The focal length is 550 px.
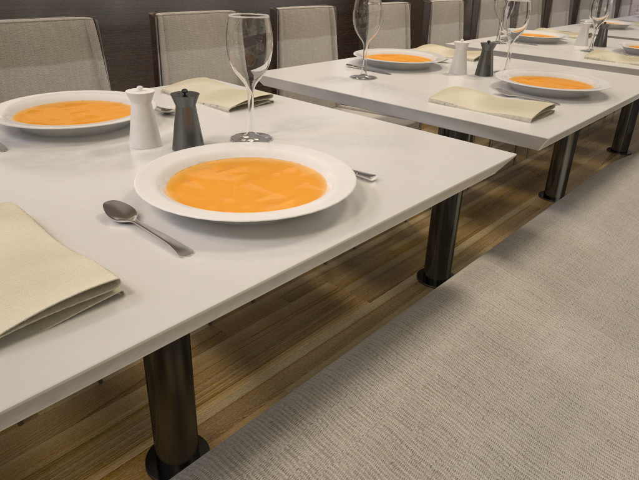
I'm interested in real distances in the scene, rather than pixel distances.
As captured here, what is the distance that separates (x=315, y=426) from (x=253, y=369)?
2.94ft

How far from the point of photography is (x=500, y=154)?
1045mm

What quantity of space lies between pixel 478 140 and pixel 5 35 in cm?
301

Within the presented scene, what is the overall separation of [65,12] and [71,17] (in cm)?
112

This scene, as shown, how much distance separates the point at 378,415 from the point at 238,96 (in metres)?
0.83

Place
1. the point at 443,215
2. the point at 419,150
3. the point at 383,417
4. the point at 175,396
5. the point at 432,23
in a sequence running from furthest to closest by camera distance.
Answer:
the point at 432,23, the point at 443,215, the point at 175,396, the point at 419,150, the point at 383,417

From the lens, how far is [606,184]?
1625 mm

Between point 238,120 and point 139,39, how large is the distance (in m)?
2.04

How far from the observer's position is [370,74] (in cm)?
175

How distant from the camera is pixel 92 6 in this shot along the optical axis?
271cm

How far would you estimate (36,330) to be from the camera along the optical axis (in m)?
0.52

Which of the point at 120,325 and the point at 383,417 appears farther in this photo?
the point at 383,417

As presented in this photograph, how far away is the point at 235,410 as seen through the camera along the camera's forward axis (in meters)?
1.46

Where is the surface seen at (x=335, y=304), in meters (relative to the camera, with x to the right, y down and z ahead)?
(0.06, 0.30, 1.93)

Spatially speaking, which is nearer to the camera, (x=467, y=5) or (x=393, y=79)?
(x=393, y=79)

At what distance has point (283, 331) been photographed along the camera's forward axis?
1.77 metres

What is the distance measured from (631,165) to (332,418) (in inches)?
58.8

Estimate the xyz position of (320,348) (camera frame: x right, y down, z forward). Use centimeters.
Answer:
(0, 40, 170)

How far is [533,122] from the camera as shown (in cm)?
128

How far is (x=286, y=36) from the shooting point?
230 centimetres

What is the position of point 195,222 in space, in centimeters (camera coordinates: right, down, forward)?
(-16, 1, 74)

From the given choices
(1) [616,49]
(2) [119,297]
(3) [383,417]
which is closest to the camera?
(2) [119,297]

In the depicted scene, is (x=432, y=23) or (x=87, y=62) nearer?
(x=87, y=62)
